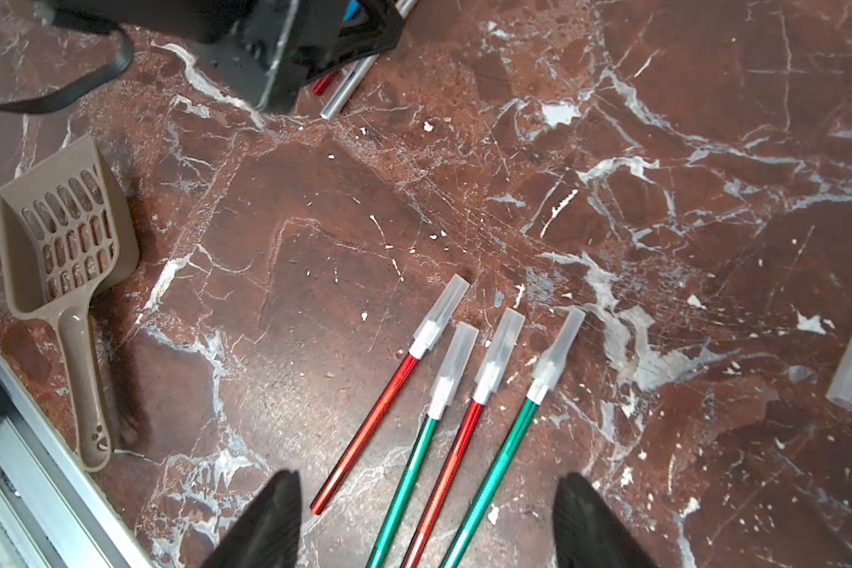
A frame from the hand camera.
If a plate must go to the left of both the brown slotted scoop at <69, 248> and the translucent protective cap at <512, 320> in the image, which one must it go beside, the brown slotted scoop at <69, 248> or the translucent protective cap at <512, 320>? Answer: The brown slotted scoop.
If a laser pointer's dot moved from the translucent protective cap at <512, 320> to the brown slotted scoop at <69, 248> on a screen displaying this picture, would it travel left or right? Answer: Left.
